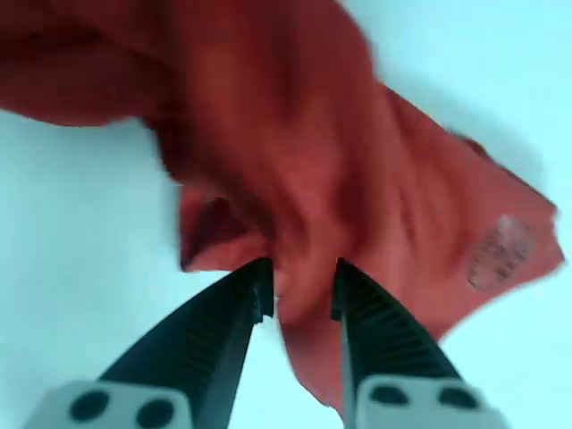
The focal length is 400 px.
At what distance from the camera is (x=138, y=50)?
0.143 metres

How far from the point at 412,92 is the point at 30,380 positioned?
0.235 metres

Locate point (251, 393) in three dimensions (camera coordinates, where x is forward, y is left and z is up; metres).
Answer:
(0.218, 0.023, -0.097)

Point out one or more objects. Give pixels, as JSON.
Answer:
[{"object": "red shirt", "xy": [374, 169]}]

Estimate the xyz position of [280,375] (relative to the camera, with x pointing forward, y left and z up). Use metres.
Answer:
(0.213, 0.007, -0.085)

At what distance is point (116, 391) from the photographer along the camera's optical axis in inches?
2.95

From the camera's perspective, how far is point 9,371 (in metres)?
0.209

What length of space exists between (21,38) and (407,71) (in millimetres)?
142

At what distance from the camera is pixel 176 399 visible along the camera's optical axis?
0.073 meters

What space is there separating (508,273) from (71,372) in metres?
0.221

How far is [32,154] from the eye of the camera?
0.533 ft

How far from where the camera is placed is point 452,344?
0.206m

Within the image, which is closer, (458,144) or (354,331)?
(354,331)

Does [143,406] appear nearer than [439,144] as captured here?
Yes

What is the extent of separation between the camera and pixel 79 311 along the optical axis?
19.4 cm

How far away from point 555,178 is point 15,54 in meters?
0.219

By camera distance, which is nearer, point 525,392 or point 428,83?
point 428,83

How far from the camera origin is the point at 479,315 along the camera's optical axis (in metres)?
0.198
